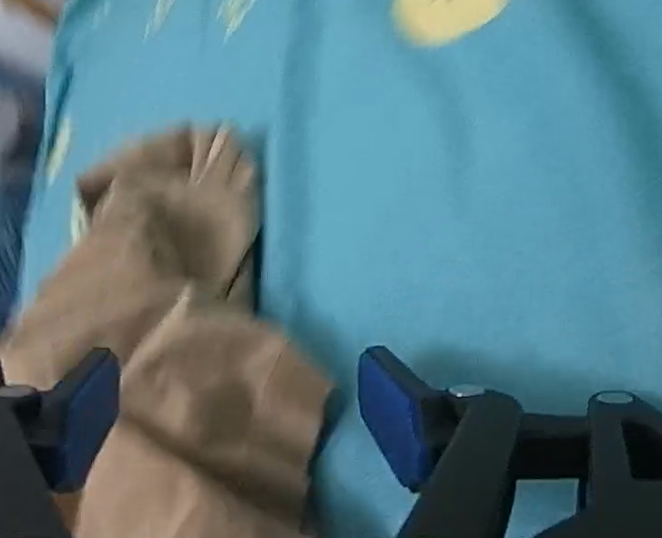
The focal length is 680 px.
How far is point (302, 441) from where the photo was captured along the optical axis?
0.165 m

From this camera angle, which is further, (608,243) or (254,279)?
(254,279)

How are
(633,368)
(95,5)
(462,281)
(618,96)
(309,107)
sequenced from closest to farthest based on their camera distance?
(633,368), (618,96), (462,281), (309,107), (95,5)

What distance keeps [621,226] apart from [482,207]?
0.150 ft

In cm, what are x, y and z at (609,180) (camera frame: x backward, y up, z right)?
(-15.0, 1.9, 6.6)

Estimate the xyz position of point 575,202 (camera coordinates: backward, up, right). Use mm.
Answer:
(-157, 15, 60)

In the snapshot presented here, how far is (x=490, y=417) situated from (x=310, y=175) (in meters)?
0.170

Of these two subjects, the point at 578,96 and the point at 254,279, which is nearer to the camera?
the point at 578,96

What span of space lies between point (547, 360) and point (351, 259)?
0.274ft

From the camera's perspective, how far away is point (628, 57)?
6.48 inches

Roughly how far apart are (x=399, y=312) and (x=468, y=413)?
96 mm

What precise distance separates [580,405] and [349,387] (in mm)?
66

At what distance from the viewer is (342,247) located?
0.726 ft

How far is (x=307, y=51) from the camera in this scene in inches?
11.43

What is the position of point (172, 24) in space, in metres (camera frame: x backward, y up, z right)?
(-0.475, 0.184, -0.117)

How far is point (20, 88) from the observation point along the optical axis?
109.2 centimetres

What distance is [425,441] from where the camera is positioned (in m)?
0.099

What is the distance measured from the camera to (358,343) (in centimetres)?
19.8

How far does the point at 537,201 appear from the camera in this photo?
0.167 metres

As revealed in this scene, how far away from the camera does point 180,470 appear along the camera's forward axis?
0.155m

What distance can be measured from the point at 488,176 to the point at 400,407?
9.3cm

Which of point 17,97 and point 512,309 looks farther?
point 17,97

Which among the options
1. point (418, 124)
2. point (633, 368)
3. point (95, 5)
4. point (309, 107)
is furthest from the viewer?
point (95, 5)
